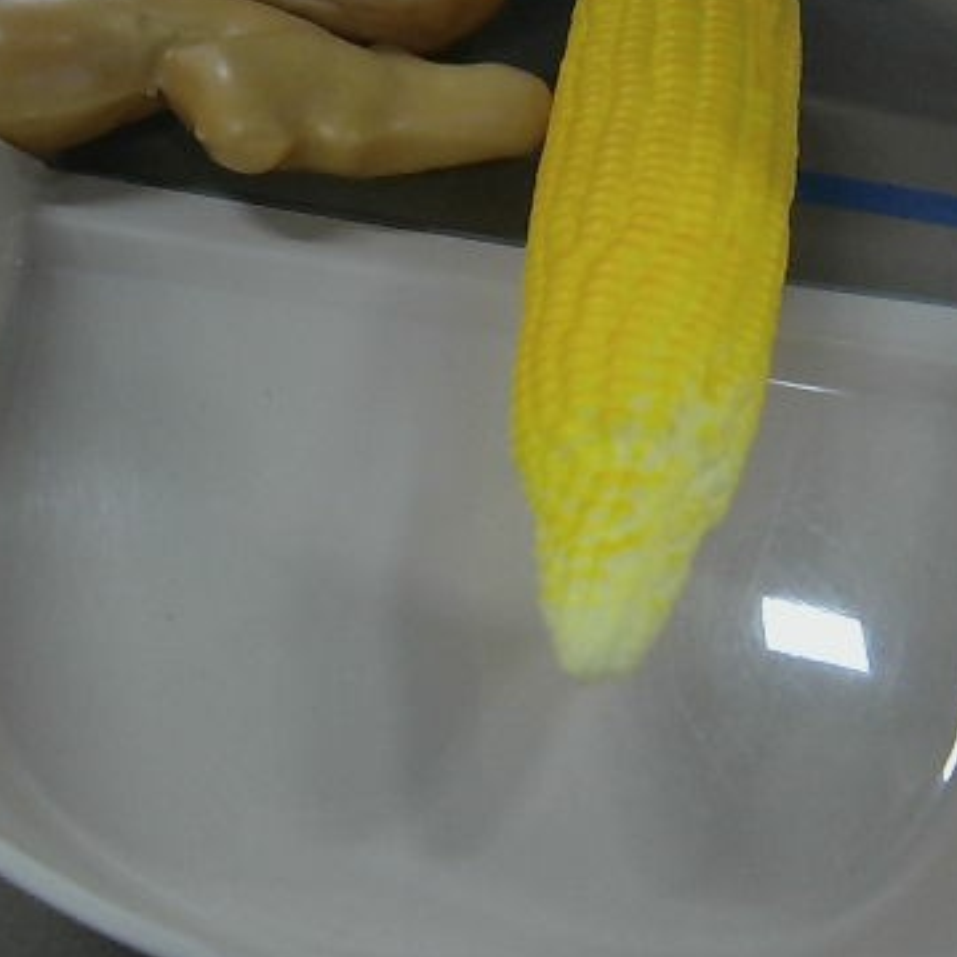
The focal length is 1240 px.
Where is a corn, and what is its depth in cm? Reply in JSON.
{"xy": [667, 166], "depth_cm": 22.6}
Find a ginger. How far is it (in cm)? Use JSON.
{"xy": [38, 67], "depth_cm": 25.8}
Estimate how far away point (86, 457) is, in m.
0.24
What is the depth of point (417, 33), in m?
0.28
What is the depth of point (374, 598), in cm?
22.9
